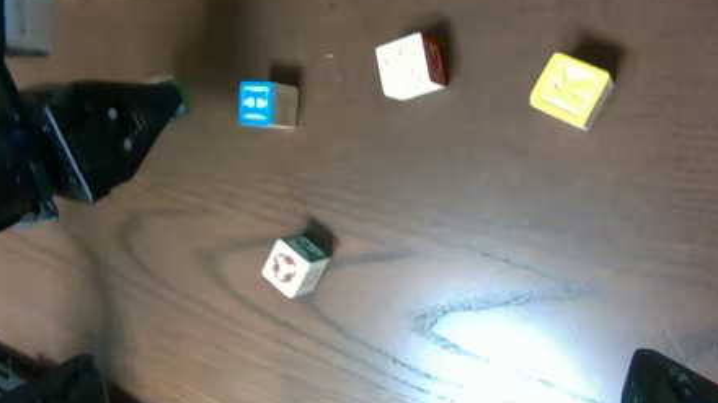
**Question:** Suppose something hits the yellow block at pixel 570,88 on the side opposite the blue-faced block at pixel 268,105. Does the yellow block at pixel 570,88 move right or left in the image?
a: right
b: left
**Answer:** b

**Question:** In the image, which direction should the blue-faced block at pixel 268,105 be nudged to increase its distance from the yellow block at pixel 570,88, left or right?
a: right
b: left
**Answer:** b

